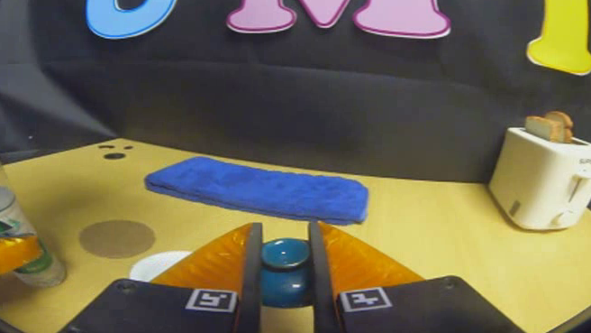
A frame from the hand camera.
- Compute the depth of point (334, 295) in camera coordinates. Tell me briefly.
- Estimated at 8.5 centimetres.
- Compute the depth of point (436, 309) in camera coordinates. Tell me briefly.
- Estimated at 6.4 centimetres.
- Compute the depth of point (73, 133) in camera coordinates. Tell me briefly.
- Estimated at 64.3 centimetres.
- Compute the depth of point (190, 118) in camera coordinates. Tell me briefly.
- Estimated at 56.8 centimetres.
